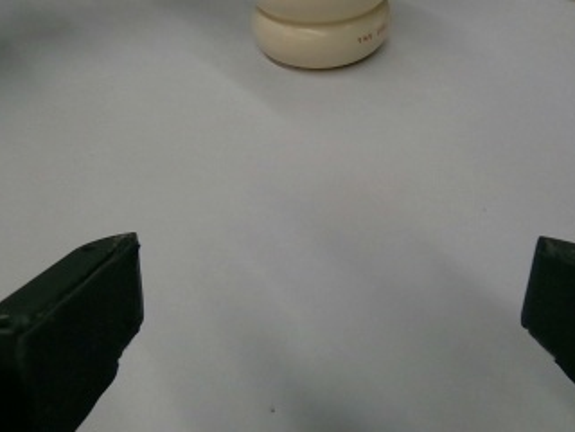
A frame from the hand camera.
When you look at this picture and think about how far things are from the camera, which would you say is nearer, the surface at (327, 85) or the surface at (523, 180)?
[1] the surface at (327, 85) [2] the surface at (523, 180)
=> 2
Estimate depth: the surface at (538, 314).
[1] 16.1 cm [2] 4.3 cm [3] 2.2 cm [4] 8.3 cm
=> 4
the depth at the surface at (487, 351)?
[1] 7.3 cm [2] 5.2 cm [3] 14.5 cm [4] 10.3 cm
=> 3
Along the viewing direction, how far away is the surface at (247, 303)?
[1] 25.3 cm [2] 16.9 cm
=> 2
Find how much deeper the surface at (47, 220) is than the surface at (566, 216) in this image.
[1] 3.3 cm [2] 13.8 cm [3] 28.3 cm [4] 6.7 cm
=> 1
